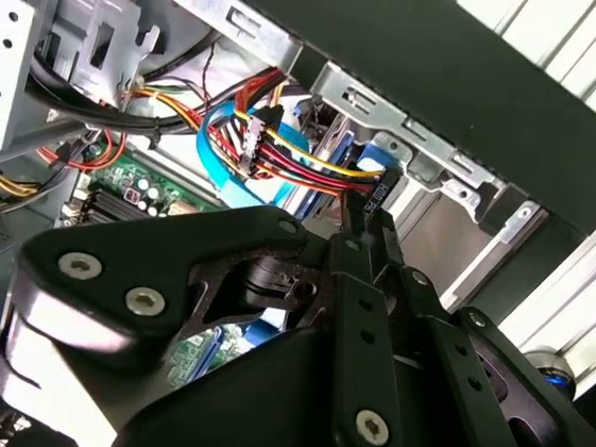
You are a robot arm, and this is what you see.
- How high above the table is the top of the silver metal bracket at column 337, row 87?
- about 171 mm
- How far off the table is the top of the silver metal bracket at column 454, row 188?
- about 161 mm
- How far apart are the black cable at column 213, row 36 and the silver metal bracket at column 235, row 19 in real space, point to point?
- about 176 mm
